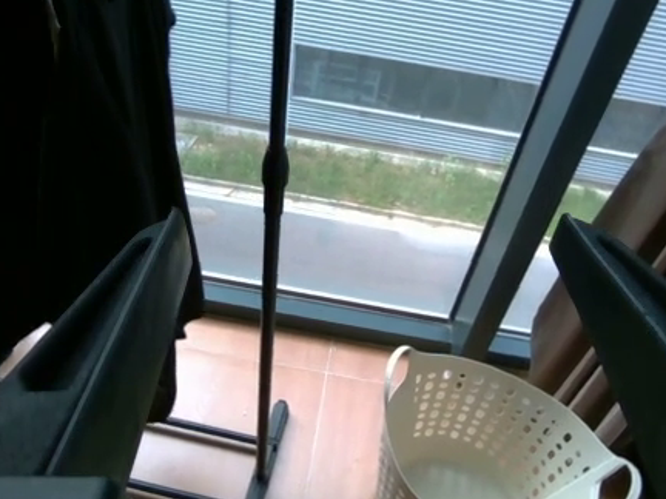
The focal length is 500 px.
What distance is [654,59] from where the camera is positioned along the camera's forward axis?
0.93m

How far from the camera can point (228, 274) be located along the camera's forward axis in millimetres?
1590

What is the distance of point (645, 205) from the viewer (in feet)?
3.46

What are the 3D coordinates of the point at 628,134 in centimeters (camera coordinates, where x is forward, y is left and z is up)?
(104.0, -61.8, 24.1)

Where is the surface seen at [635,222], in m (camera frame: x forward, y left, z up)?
(1.082, -0.662, 0.059)

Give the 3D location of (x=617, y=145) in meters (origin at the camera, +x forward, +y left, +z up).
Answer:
(1.057, -0.605, 0.222)

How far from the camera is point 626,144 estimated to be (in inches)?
41.43

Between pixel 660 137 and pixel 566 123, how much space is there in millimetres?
231

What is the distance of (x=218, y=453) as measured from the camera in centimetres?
116.1

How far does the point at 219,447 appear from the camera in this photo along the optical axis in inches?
46.13

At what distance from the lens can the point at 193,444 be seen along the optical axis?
1167 millimetres

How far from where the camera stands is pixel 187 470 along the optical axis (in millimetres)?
1118

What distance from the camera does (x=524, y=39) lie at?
0.99 m
